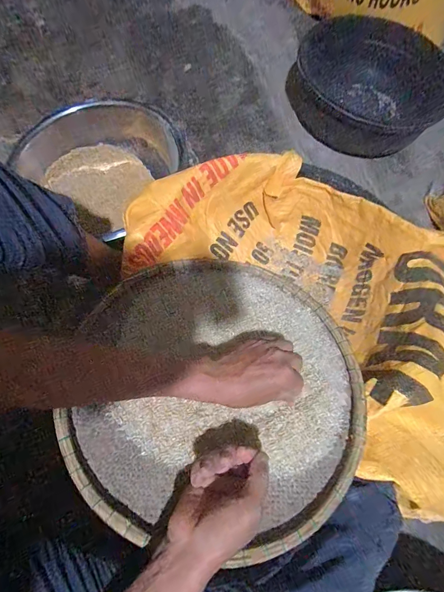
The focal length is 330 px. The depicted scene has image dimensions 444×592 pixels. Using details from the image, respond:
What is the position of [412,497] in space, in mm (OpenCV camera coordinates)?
(243, 257, 402)

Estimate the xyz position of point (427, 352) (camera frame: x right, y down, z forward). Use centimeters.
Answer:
(28.3, 7.8, 44.2)

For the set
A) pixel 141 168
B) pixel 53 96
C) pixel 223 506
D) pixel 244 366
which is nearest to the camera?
pixel 223 506

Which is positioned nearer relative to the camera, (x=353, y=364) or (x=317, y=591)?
(x=317, y=591)

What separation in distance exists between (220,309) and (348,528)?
31.8 cm

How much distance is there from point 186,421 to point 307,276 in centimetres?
41.7

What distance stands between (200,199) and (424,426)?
528 millimetres

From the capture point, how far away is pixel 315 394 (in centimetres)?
43.4

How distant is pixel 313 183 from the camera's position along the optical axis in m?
0.63

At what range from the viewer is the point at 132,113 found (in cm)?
80.2

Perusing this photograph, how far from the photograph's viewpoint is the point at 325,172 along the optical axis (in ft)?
2.02

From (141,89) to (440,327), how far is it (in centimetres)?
119.9

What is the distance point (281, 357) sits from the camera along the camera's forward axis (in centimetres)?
37.1

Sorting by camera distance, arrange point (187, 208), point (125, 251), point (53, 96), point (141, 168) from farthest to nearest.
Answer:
point (53, 96) → point (141, 168) → point (187, 208) → point (125, 251)

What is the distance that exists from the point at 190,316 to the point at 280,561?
315 mm

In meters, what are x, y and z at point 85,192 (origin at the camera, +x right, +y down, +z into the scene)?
(-0.332, -0.252, 0.814)

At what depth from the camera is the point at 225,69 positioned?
3.209 ft

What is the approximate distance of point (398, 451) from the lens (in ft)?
1.40

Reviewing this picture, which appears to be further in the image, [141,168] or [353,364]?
[141,168]

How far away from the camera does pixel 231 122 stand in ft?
2.97

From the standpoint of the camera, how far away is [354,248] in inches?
25.21

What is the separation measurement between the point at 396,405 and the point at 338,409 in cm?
7.7

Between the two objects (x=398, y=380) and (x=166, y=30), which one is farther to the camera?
(x=166, y=30)
